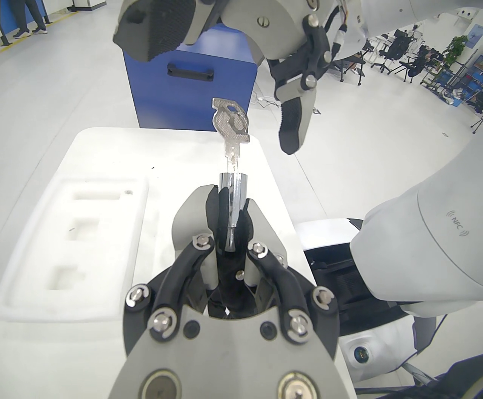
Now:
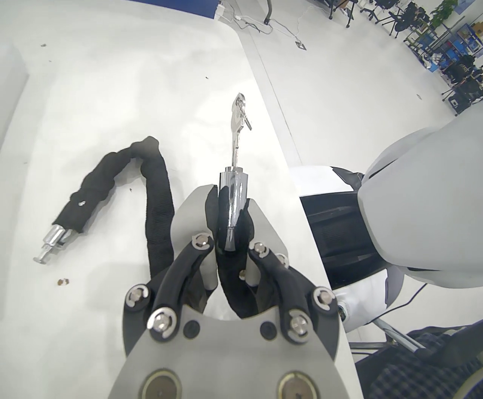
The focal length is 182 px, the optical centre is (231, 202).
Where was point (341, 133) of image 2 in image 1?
[364, 182]
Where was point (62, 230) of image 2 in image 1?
hidden
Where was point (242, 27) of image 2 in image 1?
[264, 106]
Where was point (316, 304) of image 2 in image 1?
on the gripper
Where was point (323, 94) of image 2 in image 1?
[342, 148]
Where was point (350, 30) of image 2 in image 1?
[363, 87]
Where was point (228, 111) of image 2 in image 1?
[254, 198]
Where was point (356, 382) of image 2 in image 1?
[347, 383]
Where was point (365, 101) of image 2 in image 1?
[386, 148]
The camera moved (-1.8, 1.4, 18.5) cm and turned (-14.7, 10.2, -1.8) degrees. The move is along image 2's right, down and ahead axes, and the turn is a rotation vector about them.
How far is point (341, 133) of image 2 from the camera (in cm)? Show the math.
Match in image 1: (364, 182)
Lens distortion: small
Without the rotation = (364, 182) rotated by (14.7, -10.2, 1.8) degrees = (327, 141)
Shift in x = 327 - 341 = -14 px
Pixels from centre = 327 - 231 = 96 px
Depth = (focal length * move right - pixels from centre * move ahead) / shift = (182 * (-1.8) - 96 * 18.5) / (-14) = (-327.6 - 1776) / (-14) = -2103.6 / (-14) = 150.3 cm
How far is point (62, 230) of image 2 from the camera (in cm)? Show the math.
Match in image 1: hidden, so can't triangulate
Depth ~ 15.5 cm
